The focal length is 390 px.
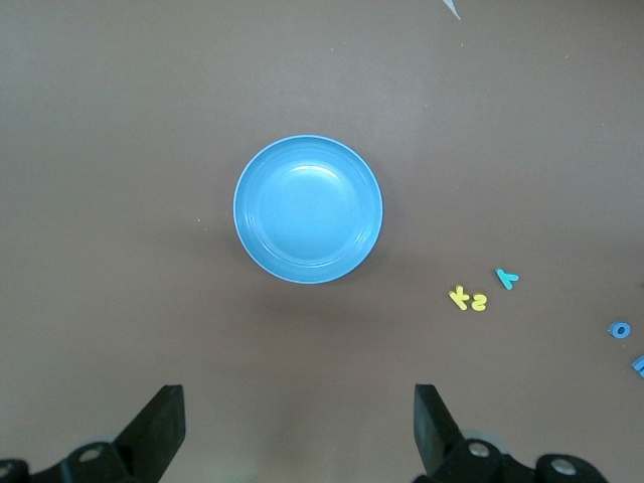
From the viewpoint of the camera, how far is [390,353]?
0.580 m

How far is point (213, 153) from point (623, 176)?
55.6cm

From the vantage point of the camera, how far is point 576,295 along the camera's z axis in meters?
0.558

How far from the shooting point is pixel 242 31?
1.628ft

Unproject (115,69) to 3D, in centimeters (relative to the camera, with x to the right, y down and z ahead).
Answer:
(-27.6, -23.1, 50.8)

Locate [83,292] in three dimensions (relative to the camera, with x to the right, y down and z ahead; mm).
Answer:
(-356, 68, 569)

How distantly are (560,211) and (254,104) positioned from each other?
0.443 metres

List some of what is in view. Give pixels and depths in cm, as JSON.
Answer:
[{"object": "blue plate", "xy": [308, 210], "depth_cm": 53.4}]

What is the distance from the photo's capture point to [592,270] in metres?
0.550

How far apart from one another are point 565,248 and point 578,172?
0.105 metres

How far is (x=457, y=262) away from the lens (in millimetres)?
551

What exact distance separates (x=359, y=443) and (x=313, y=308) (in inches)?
9.22

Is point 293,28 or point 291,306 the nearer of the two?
point 293,28

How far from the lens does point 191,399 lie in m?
0.601

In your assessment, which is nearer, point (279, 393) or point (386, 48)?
point (386, 48)

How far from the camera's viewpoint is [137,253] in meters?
0.557

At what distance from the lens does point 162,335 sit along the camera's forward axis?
581 mm
